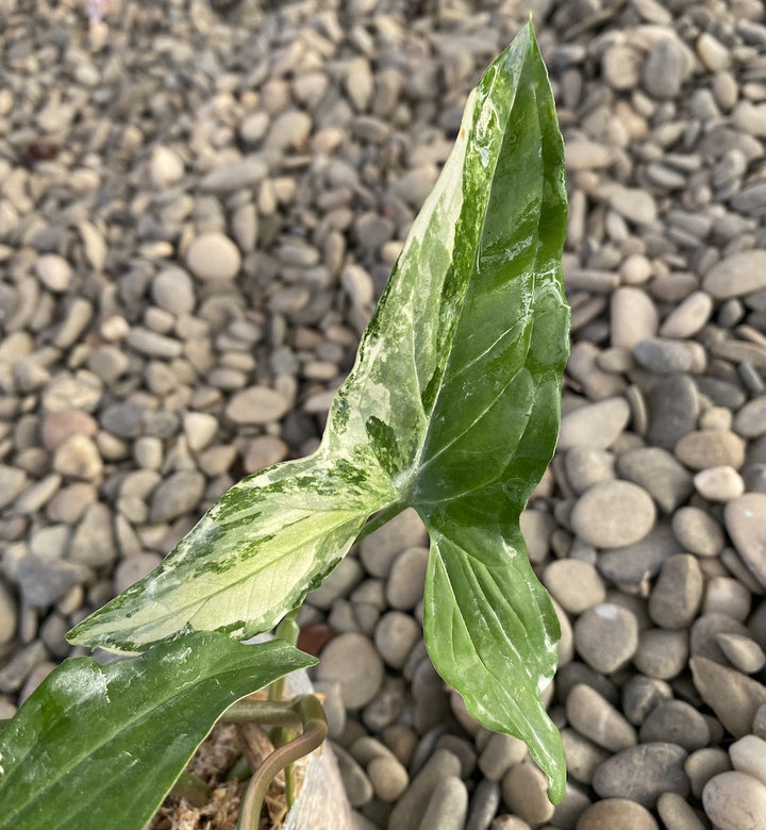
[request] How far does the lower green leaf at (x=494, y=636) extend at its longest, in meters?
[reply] roughly 0.07 meters
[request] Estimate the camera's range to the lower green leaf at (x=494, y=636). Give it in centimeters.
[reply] roughly 30 centimeters
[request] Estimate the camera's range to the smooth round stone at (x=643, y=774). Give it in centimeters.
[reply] roughly 37 centimeters
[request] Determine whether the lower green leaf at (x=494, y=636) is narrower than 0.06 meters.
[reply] yes
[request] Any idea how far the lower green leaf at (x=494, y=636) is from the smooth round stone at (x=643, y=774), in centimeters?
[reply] roughly 10 centimeters
